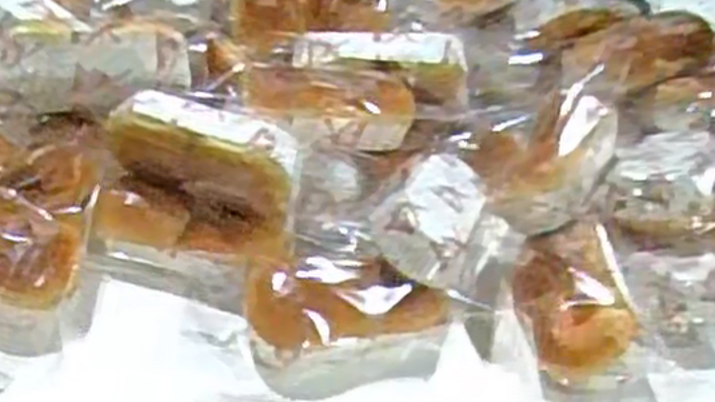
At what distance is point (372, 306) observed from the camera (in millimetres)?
632

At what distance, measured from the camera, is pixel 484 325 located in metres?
0.69

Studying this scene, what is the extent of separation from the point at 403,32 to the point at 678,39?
0.848 feet

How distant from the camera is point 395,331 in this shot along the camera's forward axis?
0.65m

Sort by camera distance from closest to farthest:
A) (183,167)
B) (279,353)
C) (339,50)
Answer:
(279,353) → (183,167) → (339,50)

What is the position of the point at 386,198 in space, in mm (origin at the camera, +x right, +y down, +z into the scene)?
(20, -2, 670)

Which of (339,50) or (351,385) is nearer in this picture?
(351,385)

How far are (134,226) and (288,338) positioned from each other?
0.493 ft

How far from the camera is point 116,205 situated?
68.0 cm

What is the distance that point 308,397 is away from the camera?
0.61m

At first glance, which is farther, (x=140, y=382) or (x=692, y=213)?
(x=692, y=213)

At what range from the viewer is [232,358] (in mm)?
629

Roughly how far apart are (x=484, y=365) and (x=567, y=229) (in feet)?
0.42

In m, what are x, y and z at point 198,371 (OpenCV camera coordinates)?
(-0.103, 0.110, 0.619)

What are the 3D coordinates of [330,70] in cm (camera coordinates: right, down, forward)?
(-2.2, -10.3, 76.1)

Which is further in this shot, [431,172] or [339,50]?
[339,50]

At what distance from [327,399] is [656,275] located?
247mm

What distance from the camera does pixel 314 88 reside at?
713 mm

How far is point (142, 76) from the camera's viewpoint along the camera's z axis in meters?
0.69

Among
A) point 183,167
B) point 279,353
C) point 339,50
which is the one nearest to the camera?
point 279,353

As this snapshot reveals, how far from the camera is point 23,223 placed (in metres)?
0.63

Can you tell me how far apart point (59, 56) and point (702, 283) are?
0.47 metres

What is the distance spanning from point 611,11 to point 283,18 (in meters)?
0.29
